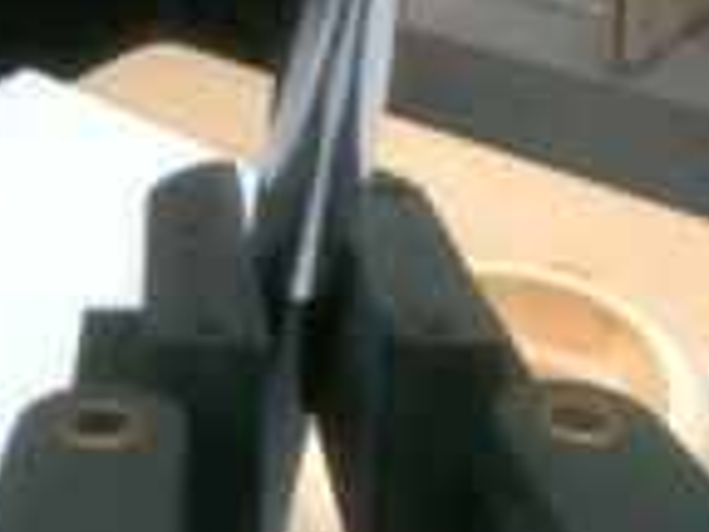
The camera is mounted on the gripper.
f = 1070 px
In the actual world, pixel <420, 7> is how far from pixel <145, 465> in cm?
222.7
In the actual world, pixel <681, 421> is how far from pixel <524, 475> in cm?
17.8
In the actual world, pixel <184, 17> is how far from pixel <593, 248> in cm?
126.8
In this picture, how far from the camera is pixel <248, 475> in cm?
7.9
